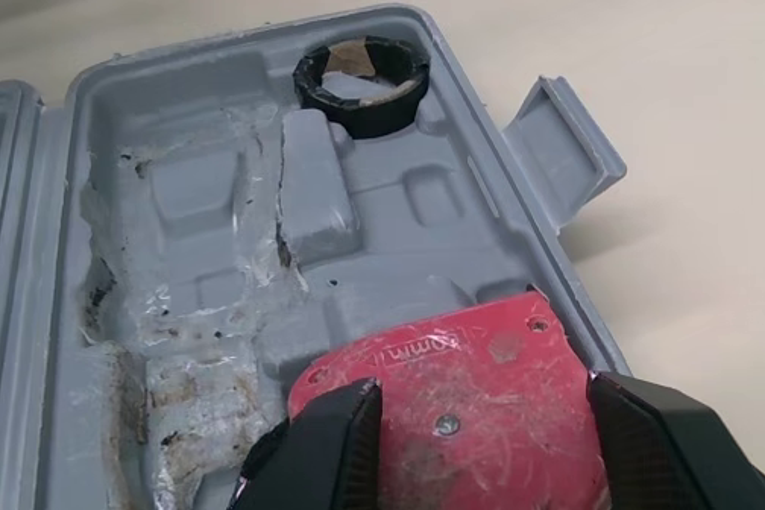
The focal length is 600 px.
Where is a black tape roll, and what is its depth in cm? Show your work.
Location: (372, 56)
Endpoints: (300, 101), (428, 75)
Size in pixels = √((428 − 300)² + (101 − 75)²) = 131 px
Physical size ≈ 4.3 cm
Distance from the camera = focal length × physical size / size in pixels = 600 × 4.3 / 131 = 19.7 cm
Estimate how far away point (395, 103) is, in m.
0.19
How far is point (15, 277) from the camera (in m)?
0.15
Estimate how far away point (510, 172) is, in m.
0.16
